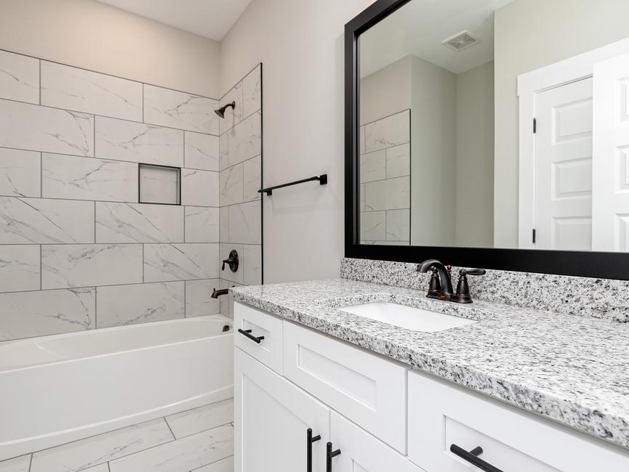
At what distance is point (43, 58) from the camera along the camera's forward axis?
2.26 meters

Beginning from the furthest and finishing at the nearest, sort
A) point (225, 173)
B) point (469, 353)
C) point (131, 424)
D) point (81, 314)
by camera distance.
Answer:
point (225, 173) → point (81, 314) → point (131, 424) → point (469, 353)

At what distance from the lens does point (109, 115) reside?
2.47m

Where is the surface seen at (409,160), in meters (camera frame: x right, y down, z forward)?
(0.36, -0.28, 1.34)

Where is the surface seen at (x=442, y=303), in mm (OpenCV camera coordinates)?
(359, 189, 1007)

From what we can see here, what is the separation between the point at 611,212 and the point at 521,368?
0.55 meters

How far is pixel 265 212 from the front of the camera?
7.46 ft

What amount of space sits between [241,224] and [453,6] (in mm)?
1833

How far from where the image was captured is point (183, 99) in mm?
2786

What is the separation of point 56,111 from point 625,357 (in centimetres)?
294

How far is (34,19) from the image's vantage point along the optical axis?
2224mm

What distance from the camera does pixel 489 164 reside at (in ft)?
3.50

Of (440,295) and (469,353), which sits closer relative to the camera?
(469,353)

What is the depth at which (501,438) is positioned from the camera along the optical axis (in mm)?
485

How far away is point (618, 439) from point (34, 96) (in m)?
2.99

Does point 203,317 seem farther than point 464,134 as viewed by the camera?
Yes

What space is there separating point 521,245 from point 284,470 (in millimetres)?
899

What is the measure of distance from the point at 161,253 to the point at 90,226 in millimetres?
495

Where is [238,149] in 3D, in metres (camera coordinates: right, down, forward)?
(-0.56, -0.63, 2.63)

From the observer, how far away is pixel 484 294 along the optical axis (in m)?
1.04

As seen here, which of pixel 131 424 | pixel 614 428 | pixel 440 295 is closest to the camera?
pixel 614 428

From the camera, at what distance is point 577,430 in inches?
16.5

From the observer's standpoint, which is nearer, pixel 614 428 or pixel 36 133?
pixel 614 428
